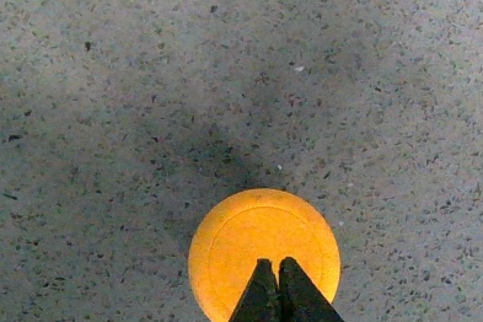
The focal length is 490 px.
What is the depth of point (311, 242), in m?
0.115
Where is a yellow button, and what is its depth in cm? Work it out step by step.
Location: (263, 224)
Edge pixels: (190, 270), (333, 235)
Size in pixels = √((333 - 190)² + (270 - 235)²) = 147 px
Real size ≈ 3.5 cm
Depth = focal length · real size / size in pixels = 490 · 3.5 / 147 = 11.7 cm
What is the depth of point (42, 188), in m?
0.188
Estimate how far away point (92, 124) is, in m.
0.194
